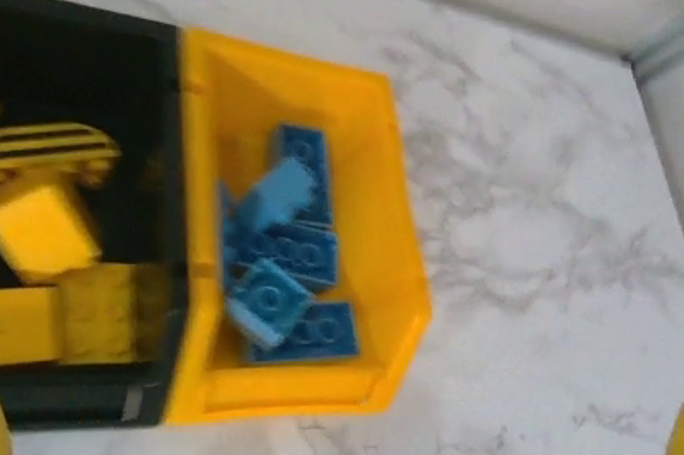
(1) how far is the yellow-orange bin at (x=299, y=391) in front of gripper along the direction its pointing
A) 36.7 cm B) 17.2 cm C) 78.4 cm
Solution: B)
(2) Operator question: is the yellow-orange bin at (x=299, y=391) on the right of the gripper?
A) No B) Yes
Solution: A)
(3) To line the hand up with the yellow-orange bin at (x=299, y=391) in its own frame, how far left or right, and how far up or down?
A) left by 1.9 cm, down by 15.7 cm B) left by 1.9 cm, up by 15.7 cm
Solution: A)
